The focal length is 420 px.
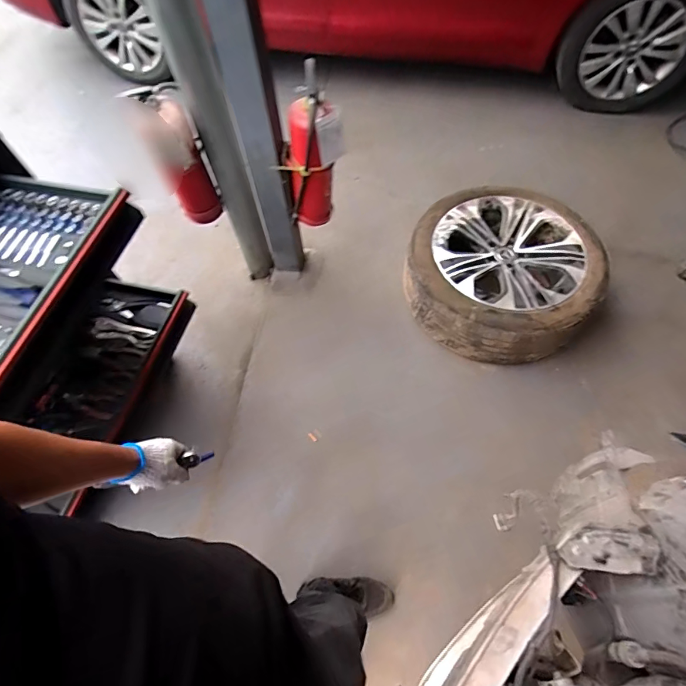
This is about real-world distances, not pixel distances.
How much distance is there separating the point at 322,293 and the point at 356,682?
1271 mm

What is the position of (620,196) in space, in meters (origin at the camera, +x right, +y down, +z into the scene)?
(1.190, -0.628, 1.795)

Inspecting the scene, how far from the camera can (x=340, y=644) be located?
56.5 centimetres

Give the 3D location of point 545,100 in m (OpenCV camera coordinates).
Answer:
(0.994, -1.190, 2.050)

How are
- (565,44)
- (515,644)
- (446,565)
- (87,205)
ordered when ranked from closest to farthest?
(515,644), (87,205), (446,565), (565,44)

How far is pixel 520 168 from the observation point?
1939 mm

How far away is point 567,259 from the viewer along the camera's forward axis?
1.400 m

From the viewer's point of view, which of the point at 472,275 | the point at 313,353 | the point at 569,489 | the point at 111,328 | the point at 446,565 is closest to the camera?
the point at 569,489

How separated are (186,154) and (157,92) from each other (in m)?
0.157

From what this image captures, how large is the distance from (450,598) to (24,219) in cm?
133.7

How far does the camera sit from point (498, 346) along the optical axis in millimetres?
1346

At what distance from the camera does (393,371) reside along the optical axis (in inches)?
61.13

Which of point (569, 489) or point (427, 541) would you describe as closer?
point (569, 489)

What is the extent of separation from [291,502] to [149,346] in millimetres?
620

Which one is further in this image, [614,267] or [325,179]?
[614,267]

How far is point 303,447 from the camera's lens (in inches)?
53.52

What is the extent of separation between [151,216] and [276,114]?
2.101ft

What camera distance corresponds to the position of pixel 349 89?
194.9 cm

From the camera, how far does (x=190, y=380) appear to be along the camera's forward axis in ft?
4.942

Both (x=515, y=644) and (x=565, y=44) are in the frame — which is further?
(x=565, y=44)

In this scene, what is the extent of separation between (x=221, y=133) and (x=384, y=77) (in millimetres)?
1227

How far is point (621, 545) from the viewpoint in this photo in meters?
0.648

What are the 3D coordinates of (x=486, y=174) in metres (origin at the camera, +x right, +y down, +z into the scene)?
(0.666, -0.786, 1.948)
